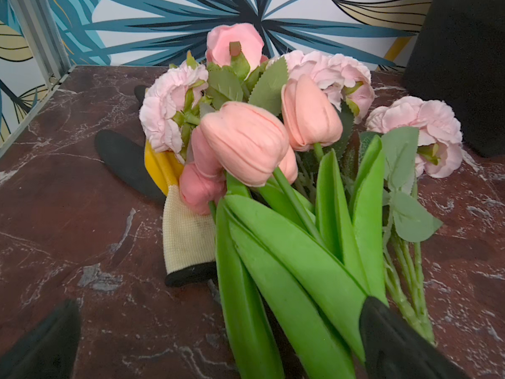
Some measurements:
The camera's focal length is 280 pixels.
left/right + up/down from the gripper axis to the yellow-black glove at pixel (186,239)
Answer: Left: 2.2 cm; down: 5.4 cm
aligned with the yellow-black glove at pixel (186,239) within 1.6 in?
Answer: No
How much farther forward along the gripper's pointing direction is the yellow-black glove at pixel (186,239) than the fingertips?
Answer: Approx. 8.8 cm
